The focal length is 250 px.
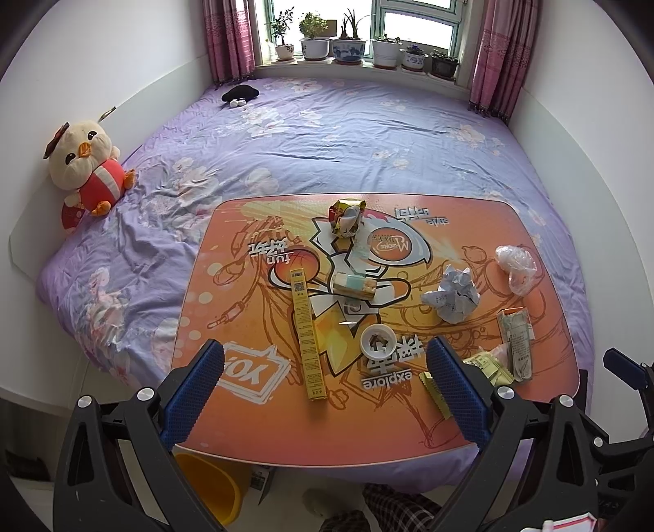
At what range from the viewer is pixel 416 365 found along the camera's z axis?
0.25 m

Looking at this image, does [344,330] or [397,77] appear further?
[397,77]

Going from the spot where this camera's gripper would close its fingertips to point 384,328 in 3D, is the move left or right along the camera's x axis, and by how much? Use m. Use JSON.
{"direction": "right", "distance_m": 0.063}

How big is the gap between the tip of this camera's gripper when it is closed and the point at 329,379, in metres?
0.14

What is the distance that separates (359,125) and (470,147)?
552mm

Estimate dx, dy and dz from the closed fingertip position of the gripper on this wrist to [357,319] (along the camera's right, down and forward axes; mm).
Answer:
(36, 21, 149)

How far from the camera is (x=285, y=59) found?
131.8cm

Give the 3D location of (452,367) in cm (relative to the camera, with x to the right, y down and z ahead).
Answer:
(5.0, 3.9, 8.5)

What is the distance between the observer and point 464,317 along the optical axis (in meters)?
0.26

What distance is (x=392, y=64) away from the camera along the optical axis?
1182 millimetres

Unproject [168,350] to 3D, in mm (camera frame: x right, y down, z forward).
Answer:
(-365, 188, 477)

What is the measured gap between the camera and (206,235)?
359mm

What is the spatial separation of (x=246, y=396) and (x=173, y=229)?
2.260 feet

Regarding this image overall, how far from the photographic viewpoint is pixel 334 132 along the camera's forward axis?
3.219 ft

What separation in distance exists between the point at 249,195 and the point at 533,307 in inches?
31.38

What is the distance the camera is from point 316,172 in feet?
2.67

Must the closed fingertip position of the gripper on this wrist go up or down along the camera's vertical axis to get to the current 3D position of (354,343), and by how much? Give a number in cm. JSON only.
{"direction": "down", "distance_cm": 4.5}

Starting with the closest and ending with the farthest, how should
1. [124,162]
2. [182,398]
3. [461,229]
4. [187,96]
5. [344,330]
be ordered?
[182,398] < [344,330] < [461,229] < [124,162] < [187,96]

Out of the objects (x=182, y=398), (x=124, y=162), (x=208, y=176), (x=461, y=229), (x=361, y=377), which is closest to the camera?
(x=182, y=398)

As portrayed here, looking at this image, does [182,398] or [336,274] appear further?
[336,274]

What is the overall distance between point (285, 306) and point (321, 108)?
121.6 cm

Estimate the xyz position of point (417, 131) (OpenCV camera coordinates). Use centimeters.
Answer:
(44.0, -66.4, 101.4)

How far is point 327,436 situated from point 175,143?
4.456 feet

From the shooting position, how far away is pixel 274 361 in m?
0.25

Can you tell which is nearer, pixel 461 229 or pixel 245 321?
pixel 245 321

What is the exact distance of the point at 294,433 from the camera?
0.21 metres

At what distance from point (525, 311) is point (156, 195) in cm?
110.7
